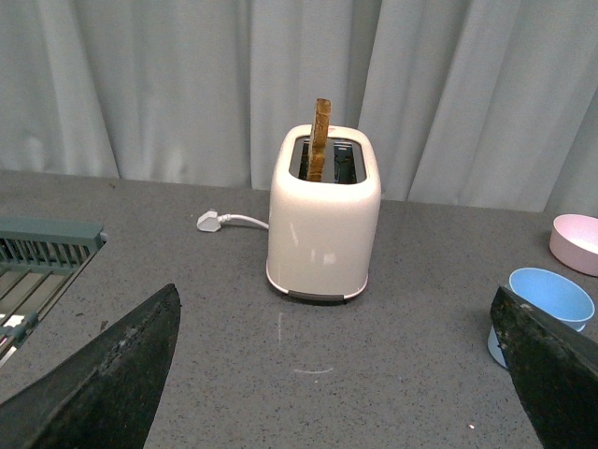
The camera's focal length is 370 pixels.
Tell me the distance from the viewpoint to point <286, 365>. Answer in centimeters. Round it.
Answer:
41
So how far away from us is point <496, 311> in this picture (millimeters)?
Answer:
98
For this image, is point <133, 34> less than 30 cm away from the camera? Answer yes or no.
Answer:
no
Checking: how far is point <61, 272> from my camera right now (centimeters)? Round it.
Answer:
59
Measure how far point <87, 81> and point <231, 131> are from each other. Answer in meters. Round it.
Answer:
0.26
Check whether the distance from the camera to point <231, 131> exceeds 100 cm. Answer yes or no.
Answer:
no
